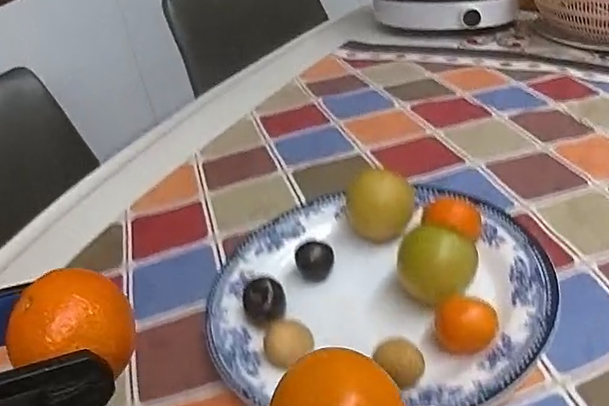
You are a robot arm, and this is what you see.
Range to the plate at <360, 305>, in m?
=> 0.322 meters
How wide do my fingers need to spread to hold the green fruit at <435, 262>, in m?
=> 0.045 meters
